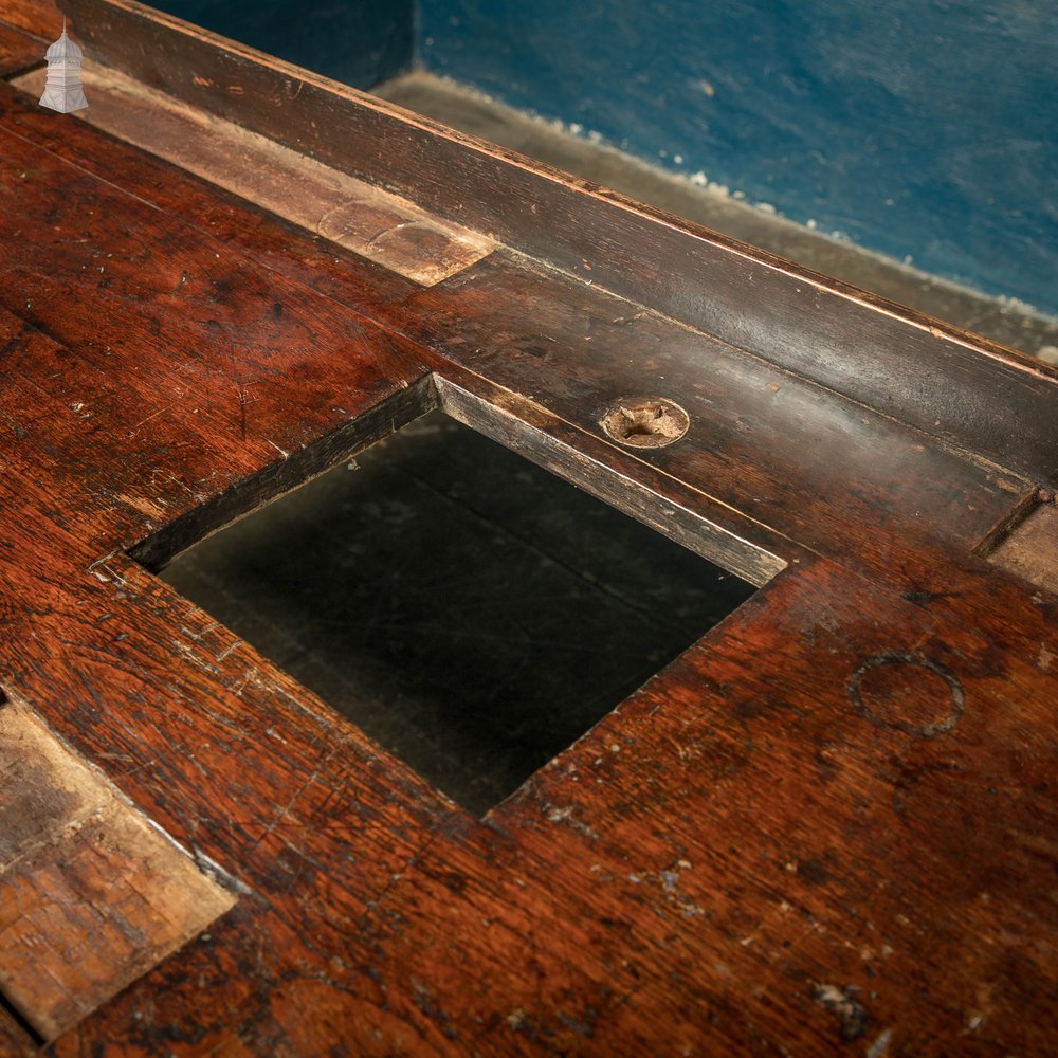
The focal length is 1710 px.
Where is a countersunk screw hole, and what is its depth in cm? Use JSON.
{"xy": [645, 422], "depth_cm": 131.5}
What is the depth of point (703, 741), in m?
1.113
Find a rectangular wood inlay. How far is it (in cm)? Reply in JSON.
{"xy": [279, 177], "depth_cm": 157.5}
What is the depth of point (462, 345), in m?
1.374
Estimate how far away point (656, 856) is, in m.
1.065
